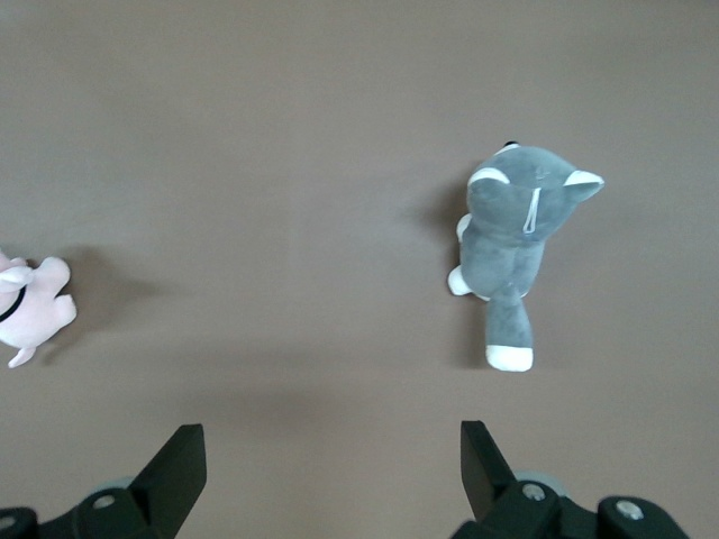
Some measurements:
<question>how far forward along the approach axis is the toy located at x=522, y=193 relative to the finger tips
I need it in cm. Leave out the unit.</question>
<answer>30.2</answer>
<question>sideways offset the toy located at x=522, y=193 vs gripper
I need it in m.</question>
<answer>0.182 to the right</answer>
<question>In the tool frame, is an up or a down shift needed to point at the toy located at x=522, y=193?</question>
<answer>up</answer>
